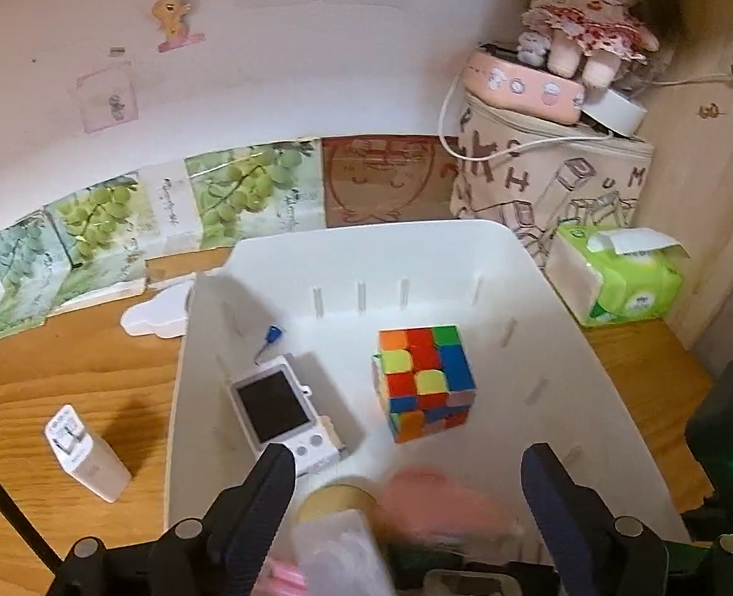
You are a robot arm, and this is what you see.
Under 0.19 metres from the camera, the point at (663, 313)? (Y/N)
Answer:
N
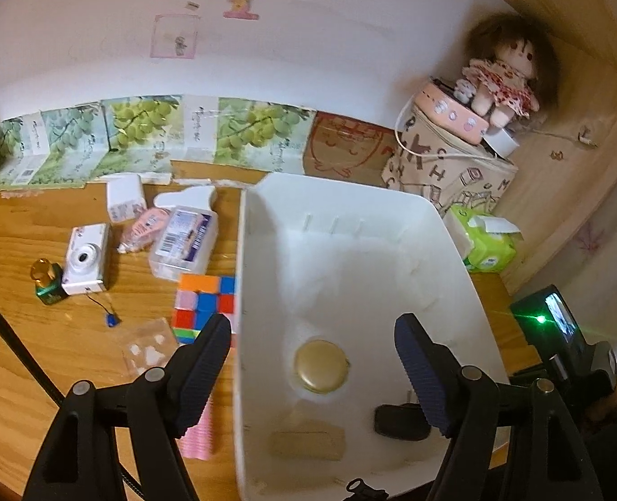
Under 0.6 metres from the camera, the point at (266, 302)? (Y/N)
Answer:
Y
